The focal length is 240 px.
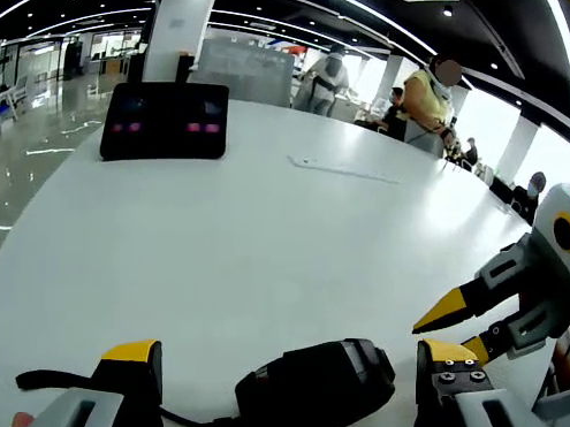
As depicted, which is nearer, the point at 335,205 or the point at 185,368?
the point at 185,368

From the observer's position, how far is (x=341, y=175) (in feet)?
1.672

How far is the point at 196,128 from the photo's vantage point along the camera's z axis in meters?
0.398

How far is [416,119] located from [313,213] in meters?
1.383

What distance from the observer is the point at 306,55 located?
17.294ft

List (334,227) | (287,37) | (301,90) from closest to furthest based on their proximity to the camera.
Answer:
(334,227)
(301,90)
(287,37)

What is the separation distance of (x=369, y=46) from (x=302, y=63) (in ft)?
6.391

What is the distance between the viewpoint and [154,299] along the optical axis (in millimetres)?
177

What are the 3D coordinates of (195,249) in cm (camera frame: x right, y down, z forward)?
(-9.3, 3.6, 23.8)

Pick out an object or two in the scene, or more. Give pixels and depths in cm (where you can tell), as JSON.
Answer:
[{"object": "black strap", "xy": [50, 380]}, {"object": "case", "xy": [316, 393], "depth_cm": 8.3}]

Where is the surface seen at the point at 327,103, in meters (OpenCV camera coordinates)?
(0.511, -1.387, 2.786)

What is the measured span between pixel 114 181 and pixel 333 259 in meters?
0.328

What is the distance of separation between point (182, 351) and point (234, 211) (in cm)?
19.1

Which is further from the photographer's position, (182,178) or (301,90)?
(301,90)

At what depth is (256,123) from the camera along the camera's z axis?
2.228ft

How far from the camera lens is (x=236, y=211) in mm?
309

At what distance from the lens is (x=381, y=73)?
5244mm

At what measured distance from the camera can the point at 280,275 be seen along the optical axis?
0.239m
